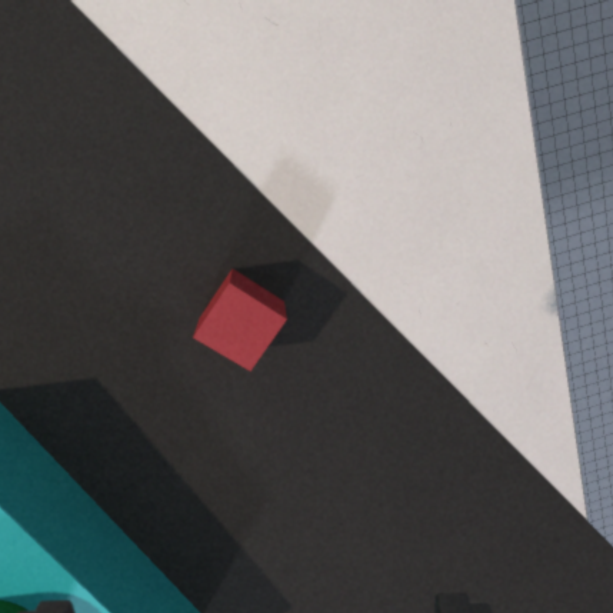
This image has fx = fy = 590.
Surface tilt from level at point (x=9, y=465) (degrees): 90
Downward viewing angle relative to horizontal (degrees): 74
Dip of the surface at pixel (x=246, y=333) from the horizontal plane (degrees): 0
